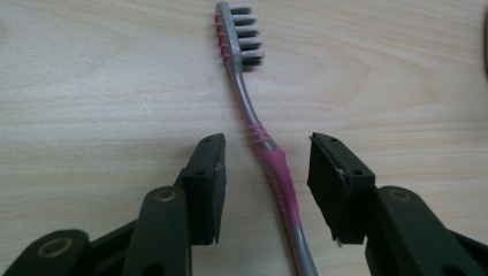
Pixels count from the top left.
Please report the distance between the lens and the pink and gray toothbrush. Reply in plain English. The depth is 10.9 cm.
